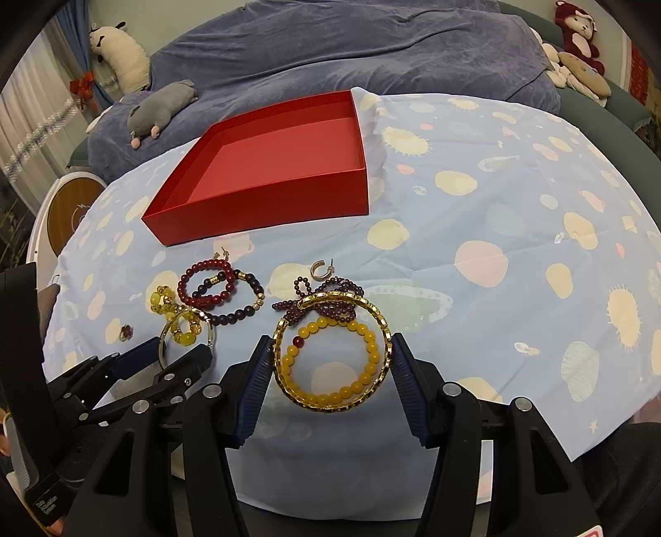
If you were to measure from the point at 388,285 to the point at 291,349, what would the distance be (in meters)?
0.08

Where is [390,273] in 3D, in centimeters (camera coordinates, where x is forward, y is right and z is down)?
(18.7, 4.3, -0.3)

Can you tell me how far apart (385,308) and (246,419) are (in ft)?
0.41

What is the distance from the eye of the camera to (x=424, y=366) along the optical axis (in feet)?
0.29

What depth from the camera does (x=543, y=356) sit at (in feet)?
0.42

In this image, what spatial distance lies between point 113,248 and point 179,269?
0.21 metres

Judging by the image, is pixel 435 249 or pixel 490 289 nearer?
pixel 490 289

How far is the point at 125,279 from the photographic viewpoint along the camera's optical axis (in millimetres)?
249

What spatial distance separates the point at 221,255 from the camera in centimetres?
23.0

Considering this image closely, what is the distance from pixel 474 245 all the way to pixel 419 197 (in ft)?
0.24

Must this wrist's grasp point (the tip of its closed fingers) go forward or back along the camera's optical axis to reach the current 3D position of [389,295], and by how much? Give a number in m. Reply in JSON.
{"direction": "forward", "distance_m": 0.049}

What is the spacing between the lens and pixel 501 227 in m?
0.19

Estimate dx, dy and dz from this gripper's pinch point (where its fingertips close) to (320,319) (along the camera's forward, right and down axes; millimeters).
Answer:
(46, -9, -8)

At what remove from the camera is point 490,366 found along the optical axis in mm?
135

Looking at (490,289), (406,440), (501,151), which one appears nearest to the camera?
(406,440)

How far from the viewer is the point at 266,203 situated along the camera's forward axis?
0.693 feet

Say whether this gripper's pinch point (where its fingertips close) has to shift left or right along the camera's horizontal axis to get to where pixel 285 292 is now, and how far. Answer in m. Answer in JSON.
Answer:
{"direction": "left", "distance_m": 0.037}

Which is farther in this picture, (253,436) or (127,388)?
(127,388)

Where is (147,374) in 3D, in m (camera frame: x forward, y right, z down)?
(0.173, -0.165, 0.086)

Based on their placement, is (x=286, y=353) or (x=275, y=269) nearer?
(x=286, y=353)

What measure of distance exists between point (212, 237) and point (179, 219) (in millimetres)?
42

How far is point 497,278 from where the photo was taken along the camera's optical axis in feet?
0.55

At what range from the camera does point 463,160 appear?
0.828 feet

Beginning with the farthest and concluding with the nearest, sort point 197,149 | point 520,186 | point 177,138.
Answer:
1. point 177,138
2. point 197,149
3. point 520,186

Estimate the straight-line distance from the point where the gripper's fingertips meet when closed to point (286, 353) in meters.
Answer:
0.05

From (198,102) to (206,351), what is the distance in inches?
50.43

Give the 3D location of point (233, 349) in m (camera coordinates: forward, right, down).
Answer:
(0.177, -0.074, 0.054)
